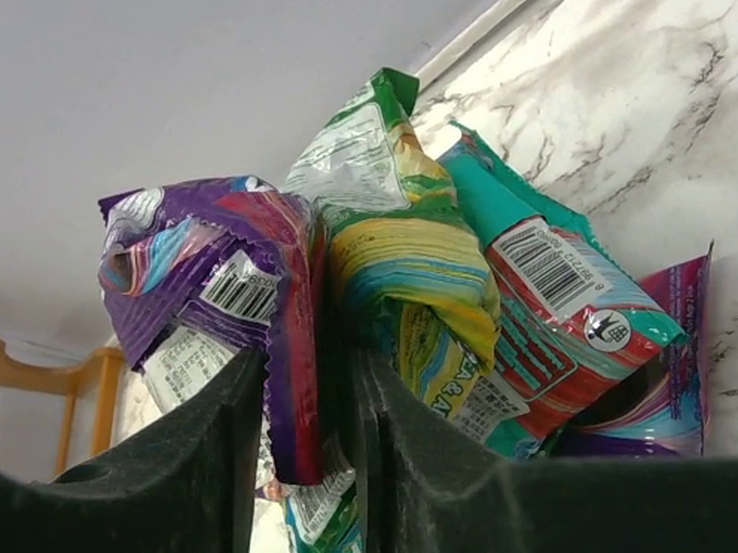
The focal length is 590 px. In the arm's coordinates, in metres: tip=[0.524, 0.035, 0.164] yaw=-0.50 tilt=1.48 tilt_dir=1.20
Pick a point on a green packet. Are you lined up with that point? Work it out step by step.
Green packet: at (409, 254)
Spot straight below the gripper: (307, 358)
Gap right in the image ≈ 0.025 m
Gap up in the image ≈ 0.023 m
Image right, in the arm's axes = (cos(yaw), sin(yaw)) = (cos(-0.50), sin(-0.50)) = (0.878, -0.479)
Image up, in the arm's axes = (-sin(yaw), cos(yaw)) = (0.479, 0.878)
Move = gap right · image right + gap up · image up = 0.025 · (0.878, -0.479) + 0.023 · (0.479, 0.878) = (0.033, 0.008) m
New position = tip + move = (0.524, 0.035) + (0.033, 0.008) = (0.557, 0.043) m
Length of the move = √(0.033² + 0.008²) = 0.034 m
Lined up (within 0.02 m)? 0.034 ≥ 0.02, so no
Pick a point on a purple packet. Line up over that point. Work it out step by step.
Purple packet: at (191, 247)
Spot straight below the gripper: (307, 358)
Gap right in the image ≈ 0.001 m
Gap up in the image ≈ 0.019 m
Image right, in the arm's axes = (cos(yaw), sin(yaw)) = (cos(-0.50), sin(-0.50)) = (0.878, -0.479)
Image up, in the arm's axes = (-sin(yaw), cos(yaw)) = (0.479, 0.878)
Move = gap right · image right + gap up · image up = 0.001 · (0.878, -0.479) + 0.019 · (0.479, 0.878) = (0.010, 0.016) m
New position = tip + move = (0.524, 0.035) + (0.010, 0.016) = (0.534, 0.051) m
Length of the move = √(0.010² + 0.016²) = 0.019 m
Lined up already (within 0.02 m)? 0.019 < 0.02, so yes
